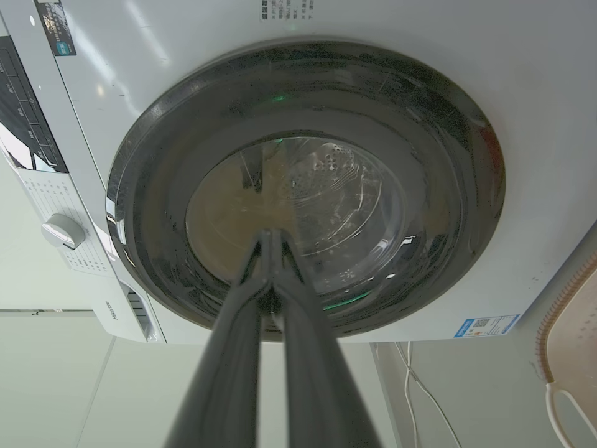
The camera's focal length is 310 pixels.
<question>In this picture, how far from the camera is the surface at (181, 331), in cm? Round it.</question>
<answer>Close to 57 cm.</answer>
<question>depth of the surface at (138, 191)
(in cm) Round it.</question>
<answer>Roughly 33 cm from the viewpoint.</answer>
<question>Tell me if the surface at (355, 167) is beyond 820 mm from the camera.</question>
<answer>no</answer>
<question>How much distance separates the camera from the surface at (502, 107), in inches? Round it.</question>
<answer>Somewhere near 14 in.</answer>
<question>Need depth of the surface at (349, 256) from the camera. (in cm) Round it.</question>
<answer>Looks like 52 cm.</answer>
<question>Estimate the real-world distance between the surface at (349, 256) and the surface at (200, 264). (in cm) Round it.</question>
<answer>24 cm</answer>
